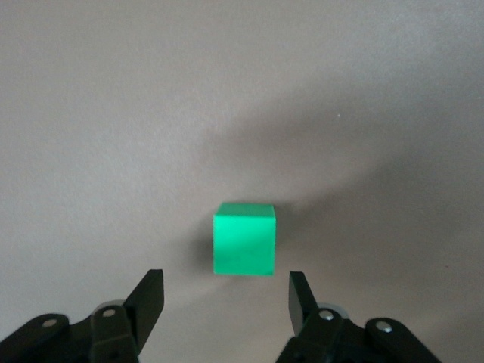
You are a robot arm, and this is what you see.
Can I get the width of the green cube at x=244, y=227? In cm, please. -> 3.5 cm
